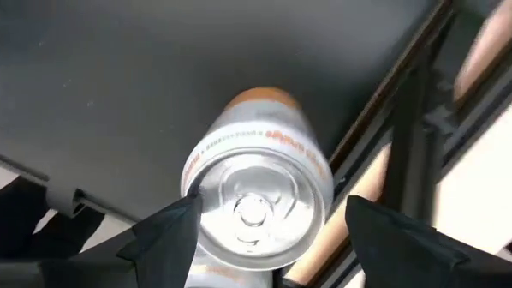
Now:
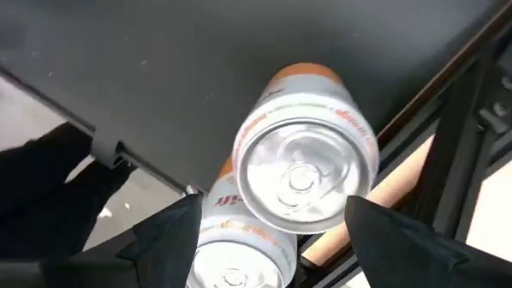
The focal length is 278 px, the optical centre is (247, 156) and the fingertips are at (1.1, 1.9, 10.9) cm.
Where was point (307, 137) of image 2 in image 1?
[252, 167]
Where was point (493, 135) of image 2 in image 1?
[441, 137]
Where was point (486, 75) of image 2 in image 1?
[426, 79]
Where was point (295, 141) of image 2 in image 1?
[239, 172]
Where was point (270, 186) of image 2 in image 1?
[224, 224]
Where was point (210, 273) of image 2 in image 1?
out of view
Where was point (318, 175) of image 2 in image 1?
[269, 205]
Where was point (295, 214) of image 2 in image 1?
[258, 250]
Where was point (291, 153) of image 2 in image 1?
[237, 186]
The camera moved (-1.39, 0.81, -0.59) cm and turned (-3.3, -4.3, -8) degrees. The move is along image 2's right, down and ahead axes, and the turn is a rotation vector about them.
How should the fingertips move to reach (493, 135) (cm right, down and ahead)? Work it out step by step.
In image 1: (441, 137)
Lens distortion: small
With the camera's turn undone = (441, 137) rotated by (3.3, 4.3, 8) degrees = (476, 150)
Disparity in x = 476 - 493 = -17 px
Pixels from centre = 476 - 247 = 229 px
Depth = (focal length · move right - pixels from centre · move ahead) / disparity = (278 · (-1.39) - 229 · (-0.59)) / (-17) = (-386.42 - (-135.11)) / (-17) = -251.31 / (-17) = 14.8 cm
Right of the camera = (x - centre x) · depth / focal length = (493 - 247) · 14.8 / 278 = 13.1 cm
Down from the camera = (y - centre y) · depth / focal length = (135 - 156) · 14.8 / 278 = -1.1 cm
Offset = (right, down, depth) - fingertips = (13.1, -1.1, 14.8) - (1.1, 1.9, 10.9) = (12.0, -3.0, 3.9) cm
Between the fingers? no
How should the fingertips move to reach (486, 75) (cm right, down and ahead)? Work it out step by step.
In image 1: (426, 79)
Lens distortion: small, but the point shifts too little to triangulate reliably
Estimated depth ≈ 15.5 cm
Right of the camera ≈ 13.5 cm
Down from the camera ≈ -4.6 cm
Offset = (right, down, depth) - fingertips = (13.5, -4.6, 15.5) - (1.1, 1.9, 10.9) = (12.4, -6.5, 4.6) cm
Between the fingers? no
